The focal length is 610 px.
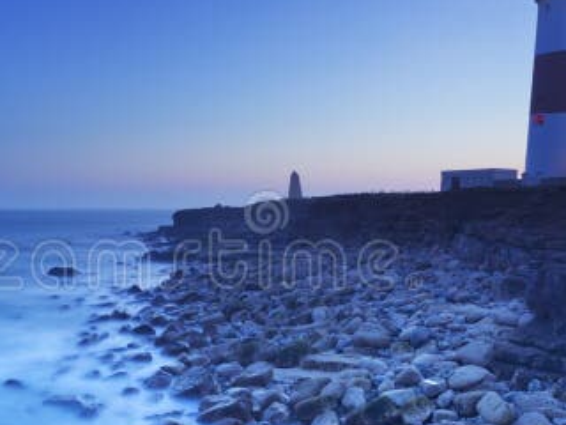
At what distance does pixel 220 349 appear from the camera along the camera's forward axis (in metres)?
8.55

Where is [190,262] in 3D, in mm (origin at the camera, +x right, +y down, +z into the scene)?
(-3788, 2053, 23890)

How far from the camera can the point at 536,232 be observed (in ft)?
36.2

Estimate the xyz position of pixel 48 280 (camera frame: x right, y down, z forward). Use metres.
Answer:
(-8.95, 2.63, 21.93)

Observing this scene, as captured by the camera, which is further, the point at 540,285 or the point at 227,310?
the point at 227,310

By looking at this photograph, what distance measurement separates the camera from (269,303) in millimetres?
11262

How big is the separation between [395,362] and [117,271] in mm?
20484

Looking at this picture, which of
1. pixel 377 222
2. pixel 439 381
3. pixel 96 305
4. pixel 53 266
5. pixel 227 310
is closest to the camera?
pixel 439 381

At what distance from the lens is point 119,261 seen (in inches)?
1207

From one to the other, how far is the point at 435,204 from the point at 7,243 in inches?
1398

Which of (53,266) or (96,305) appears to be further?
(53,266)

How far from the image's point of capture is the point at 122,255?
33.8 meters

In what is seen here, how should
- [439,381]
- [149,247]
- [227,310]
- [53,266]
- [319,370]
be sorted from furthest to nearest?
[149,247]
[53,266]
[227,310]
[319,370]
[439,381]

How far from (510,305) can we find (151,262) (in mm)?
22952

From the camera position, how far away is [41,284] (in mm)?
20873

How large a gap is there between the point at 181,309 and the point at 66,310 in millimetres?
4215

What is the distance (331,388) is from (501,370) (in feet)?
4.74

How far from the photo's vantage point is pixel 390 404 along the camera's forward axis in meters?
5.11

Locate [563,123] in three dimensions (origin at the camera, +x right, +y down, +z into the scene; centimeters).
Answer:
(740, -237, 1901)

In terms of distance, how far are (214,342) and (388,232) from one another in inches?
345

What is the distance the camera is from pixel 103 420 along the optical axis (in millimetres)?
6746

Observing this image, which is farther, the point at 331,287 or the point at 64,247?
the point at 64,247

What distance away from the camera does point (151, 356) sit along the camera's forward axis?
31.0 ft
